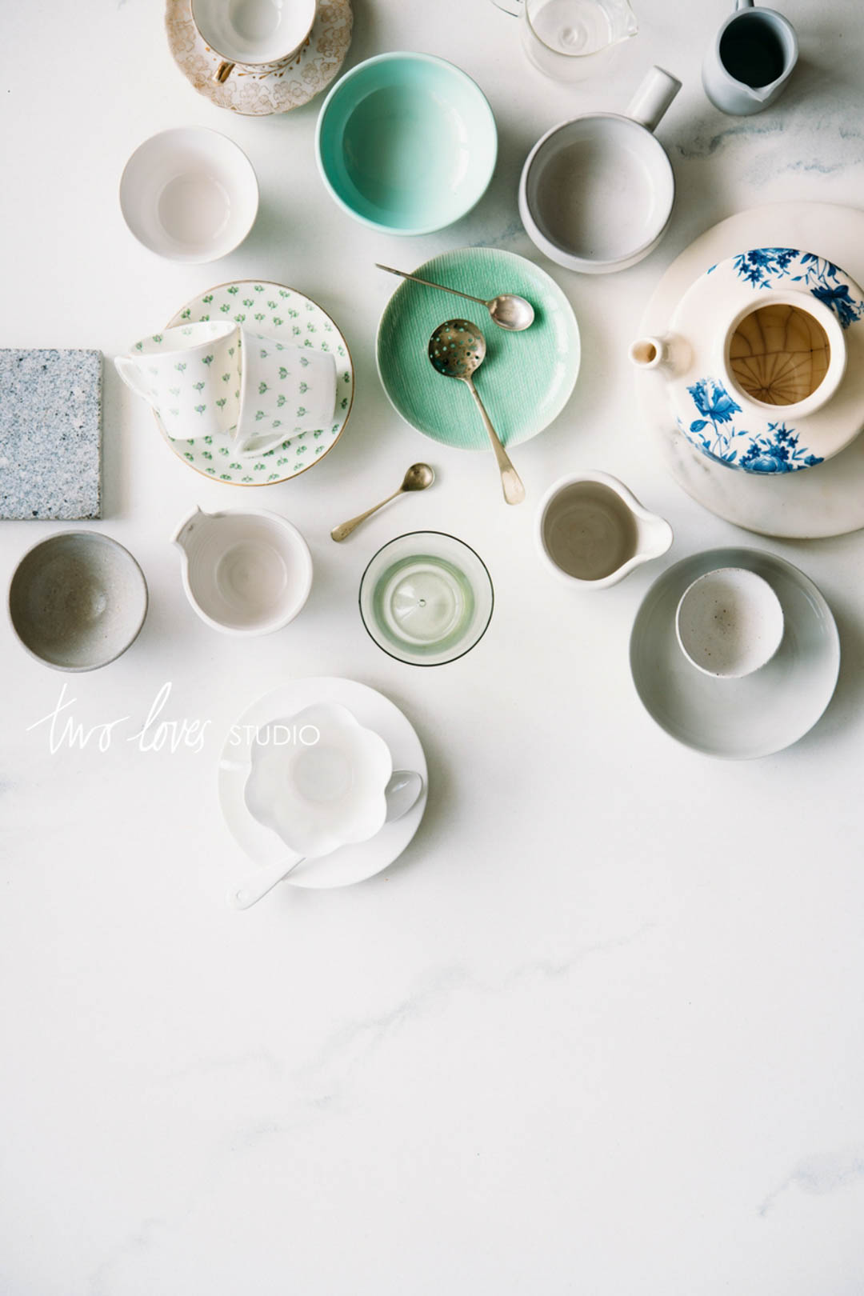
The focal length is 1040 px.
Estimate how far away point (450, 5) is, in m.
0.76
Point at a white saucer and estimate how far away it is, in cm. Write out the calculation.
Position in the image: (343, 857)
Edge pixels: (320, 678), (322, 888)
Apparent size = √((322 − 320)² + (888 − 678)²) = 210 px
Physical size ≈ 15.2 cm
Distance from the camera = focal length × physical size / apparent size = 1040 × 15.2 / 210 = 75.3 cm
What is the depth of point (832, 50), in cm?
75.5
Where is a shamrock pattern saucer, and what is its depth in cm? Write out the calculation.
Position in the image: (282, 328)
Edge pixels: (259, 484), (278, 284)
Apparent size = √((278 − 259)² + (484 − 284)²) = 201 px
Physical size ≈ 14.3 cm
Distance from the camera = focal length × physical size / apparent size = 1040 × 14.3 / 201 = 74.0 cm
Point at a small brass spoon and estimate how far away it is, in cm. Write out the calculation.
Position in the image: (462, 365)
Edge pixels: (447, 320), (520, 503)
Apparent size = √((520 − 447)² + (503 − 320)²) = 197 px
Physical size ≈ 14.1 cm
Distance from the camera = focal length × physical size / apparent size = 1040 × 14.1 / 197 = 74.4 cm
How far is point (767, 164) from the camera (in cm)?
75.4
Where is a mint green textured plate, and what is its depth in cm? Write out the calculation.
Position in the image: (508, 362)
Edge pixels: (378, 341), (578, 359)
Apparent size = √((578 − 378)² + (359 − 341)²) = 201 px
Physical size ≈ 14.4 cm
Distance from the camera = focal length × physical size / apparent size = 1040 × 14.4 / 201 = 74.5 cm
